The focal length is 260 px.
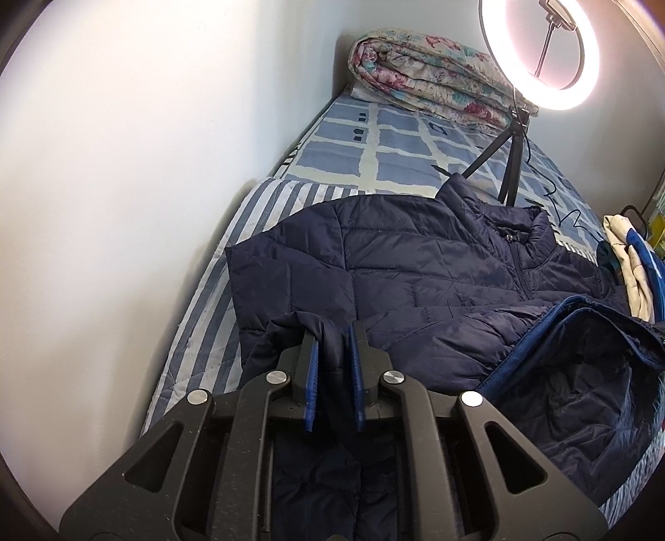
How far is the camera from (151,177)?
5.66 inches

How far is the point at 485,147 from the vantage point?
1.931ft

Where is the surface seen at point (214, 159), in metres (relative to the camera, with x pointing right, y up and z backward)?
(-0.119, 0.103, -0.223)

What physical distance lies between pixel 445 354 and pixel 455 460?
3.72 inches

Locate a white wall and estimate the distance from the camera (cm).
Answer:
(146,187), 14.2 cm

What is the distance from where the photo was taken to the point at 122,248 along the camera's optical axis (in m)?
0.130

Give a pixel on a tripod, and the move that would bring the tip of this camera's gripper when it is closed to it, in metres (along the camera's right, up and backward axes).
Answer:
(515, 167), offset (0.277, 0.179, -0.166)

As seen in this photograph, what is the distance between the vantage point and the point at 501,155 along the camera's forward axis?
0.581 m

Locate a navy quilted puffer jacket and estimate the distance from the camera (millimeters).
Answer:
(416, 266), 235 millimeters

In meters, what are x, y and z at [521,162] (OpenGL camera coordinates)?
(0.287, 0.153, -0.292)

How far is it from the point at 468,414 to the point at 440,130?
2.459 feet

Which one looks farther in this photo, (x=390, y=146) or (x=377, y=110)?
(x=377, y=110)

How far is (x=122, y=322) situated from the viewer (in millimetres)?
135

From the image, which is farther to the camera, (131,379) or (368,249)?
(368,249)

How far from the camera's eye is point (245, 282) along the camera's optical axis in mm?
195

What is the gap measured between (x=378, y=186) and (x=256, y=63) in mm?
241

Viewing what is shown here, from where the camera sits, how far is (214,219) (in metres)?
0.252

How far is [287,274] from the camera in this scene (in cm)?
20.9

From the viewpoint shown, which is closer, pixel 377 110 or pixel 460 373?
pixel 460 373

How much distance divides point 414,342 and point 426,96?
31.62 inches
